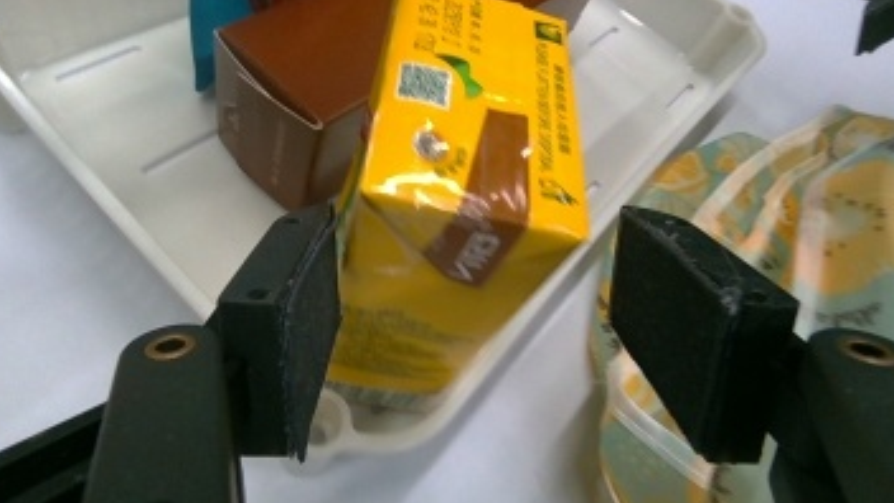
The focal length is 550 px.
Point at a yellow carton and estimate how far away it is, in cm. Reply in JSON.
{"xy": [463, 212], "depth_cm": 9.0}
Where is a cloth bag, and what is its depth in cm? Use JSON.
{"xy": [826, 201], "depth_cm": 17.8}
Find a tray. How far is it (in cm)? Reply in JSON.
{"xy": [59, 34], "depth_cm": 20.9}
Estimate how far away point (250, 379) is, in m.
0.072
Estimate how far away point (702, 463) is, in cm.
14.6
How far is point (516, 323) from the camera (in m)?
0.164
